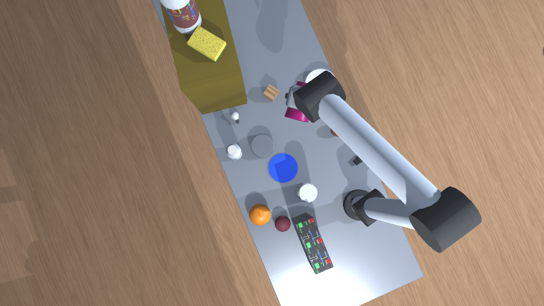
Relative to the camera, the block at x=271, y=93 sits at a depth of 1.4 metres.
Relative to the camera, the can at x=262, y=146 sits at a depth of 1.4 metres.
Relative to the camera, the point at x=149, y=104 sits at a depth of 2.1 metres.
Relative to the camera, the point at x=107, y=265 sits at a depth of 2.0 metres.
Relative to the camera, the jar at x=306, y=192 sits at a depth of 1.3 metres.
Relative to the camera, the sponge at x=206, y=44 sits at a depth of 1.0 metres.
